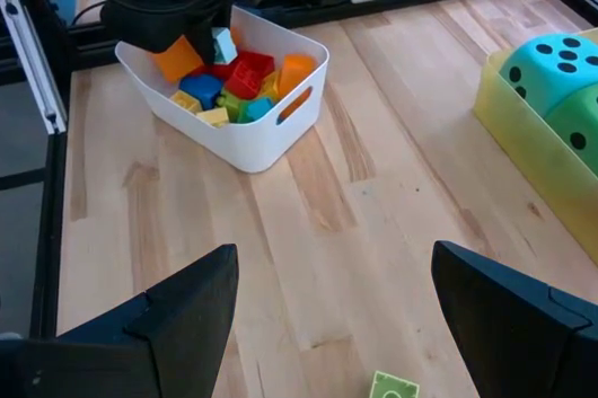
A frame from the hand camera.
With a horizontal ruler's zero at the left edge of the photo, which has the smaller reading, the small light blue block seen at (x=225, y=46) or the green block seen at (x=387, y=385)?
the small light blue block

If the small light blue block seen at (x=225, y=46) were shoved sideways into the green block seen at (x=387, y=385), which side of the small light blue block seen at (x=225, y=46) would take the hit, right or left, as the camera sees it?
right

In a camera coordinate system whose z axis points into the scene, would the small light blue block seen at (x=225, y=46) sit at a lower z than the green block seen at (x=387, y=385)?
no

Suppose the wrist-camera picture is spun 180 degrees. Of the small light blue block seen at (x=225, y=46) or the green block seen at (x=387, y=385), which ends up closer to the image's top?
the green block

